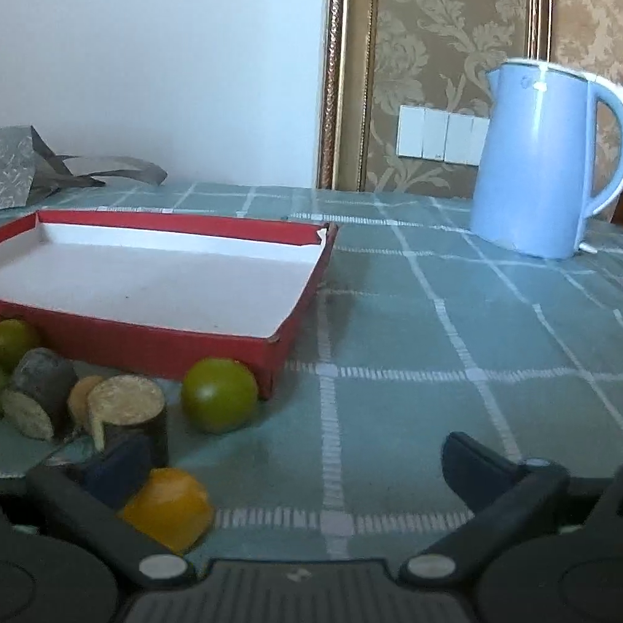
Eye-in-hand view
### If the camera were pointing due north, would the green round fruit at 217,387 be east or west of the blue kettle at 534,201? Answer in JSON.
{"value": "west"}

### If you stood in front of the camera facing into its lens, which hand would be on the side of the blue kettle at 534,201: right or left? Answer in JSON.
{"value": "left"}

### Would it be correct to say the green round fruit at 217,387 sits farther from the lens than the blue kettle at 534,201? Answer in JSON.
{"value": "no"}

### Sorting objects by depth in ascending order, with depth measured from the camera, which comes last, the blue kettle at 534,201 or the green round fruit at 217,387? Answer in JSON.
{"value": "the blue kettle"}

